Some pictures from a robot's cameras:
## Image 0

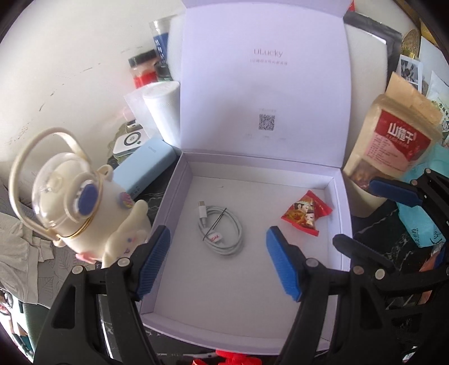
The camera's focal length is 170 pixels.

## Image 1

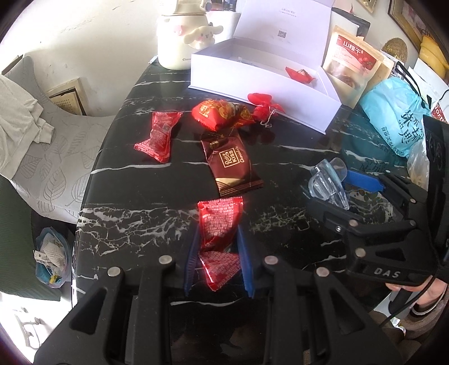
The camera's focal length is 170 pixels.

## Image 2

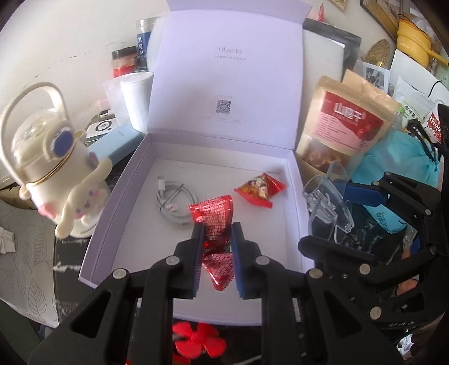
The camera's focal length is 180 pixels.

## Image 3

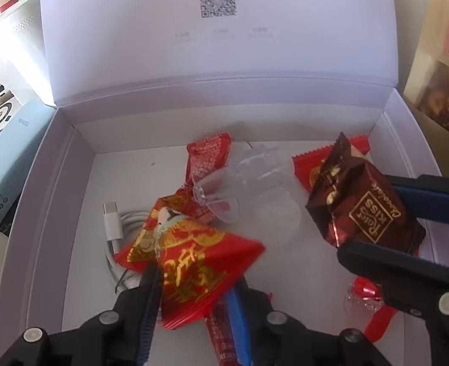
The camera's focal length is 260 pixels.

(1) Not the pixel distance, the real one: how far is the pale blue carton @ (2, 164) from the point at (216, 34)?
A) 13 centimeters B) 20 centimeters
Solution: B
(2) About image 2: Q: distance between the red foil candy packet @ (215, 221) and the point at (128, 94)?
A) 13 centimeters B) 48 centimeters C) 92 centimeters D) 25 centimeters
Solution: D
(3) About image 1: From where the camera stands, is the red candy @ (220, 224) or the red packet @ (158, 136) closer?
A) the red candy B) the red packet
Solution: A
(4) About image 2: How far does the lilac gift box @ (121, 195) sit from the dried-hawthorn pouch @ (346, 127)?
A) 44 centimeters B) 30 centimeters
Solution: B
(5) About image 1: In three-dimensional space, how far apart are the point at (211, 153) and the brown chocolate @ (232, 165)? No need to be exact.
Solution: 2 centimeters.
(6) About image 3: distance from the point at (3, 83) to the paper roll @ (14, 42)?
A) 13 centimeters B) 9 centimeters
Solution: B
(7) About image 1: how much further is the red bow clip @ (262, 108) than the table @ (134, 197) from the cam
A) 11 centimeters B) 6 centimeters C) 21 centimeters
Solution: B
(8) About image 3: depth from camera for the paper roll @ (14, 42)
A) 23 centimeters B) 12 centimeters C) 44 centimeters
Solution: B
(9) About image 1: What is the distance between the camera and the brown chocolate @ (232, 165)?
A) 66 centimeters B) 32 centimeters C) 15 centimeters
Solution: C
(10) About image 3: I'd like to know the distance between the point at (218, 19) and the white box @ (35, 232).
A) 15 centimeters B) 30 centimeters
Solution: A
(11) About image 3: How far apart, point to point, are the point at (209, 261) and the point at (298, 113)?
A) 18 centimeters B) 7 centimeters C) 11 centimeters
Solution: C
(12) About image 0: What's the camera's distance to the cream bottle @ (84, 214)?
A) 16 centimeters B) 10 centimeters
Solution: B
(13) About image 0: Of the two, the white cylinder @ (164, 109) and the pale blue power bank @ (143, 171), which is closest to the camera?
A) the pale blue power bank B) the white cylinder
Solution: B
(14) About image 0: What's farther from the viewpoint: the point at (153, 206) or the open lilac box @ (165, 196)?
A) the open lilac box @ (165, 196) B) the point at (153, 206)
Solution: B
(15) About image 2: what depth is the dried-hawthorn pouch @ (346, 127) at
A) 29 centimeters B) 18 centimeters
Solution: B
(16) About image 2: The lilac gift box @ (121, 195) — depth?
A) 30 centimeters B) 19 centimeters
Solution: B
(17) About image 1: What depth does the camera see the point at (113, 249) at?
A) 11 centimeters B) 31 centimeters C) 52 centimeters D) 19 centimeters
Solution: A
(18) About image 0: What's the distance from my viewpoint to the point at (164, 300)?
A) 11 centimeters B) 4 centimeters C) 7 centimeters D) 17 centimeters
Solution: D
